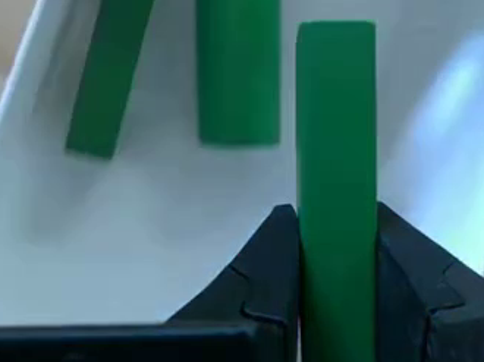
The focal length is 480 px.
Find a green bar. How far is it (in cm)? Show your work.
Position in the image: (335, 157)
Endpoints: (298, 213), (376, 213)
Size in the image = 376 - 298 = 78 px
Actual size ≈ 1.3 cm
Depth = focal length · actual size / size in the image = 480 · 1.3 / 78 = 8.0 cm
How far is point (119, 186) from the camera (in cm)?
17.5
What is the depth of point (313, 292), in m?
0.080
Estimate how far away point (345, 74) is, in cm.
8.1
